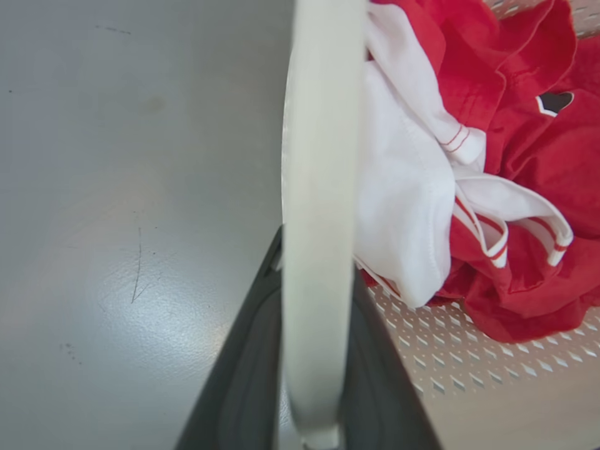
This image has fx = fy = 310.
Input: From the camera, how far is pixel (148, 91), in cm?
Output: About 16.9 cm.
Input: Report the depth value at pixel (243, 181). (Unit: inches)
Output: Estimated at 7.7 in.
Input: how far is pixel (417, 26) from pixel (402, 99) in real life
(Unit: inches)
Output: My estimate is 1.3 in.
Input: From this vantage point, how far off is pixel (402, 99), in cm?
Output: I'd estimate 12.9 cm.
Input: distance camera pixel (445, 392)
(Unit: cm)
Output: Approximately 15.7 cm.
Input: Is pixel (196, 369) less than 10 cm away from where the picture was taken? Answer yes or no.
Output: No
